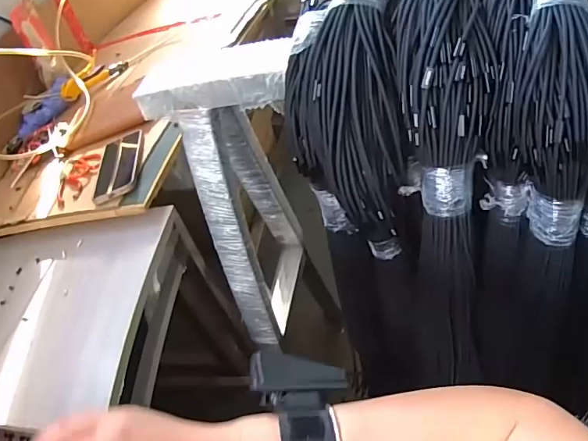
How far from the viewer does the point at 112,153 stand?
3.820ft

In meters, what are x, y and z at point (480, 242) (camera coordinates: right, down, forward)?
(0.210, 0.023, 0.514)

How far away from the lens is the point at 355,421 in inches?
11.73

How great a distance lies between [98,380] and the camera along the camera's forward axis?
0.533 metres

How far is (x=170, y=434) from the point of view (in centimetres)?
27.2

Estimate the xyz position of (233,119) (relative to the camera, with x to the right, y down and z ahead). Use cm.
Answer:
(-9.1, -14.1, 66.8)

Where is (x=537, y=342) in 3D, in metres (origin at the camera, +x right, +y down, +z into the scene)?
(0.312, 0.159, 0.549)

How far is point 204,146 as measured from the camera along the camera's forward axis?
618 millimetres

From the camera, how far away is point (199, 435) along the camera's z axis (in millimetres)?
281

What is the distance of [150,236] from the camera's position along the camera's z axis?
711mm

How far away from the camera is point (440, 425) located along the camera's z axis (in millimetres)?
286

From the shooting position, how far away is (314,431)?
0.285 metres
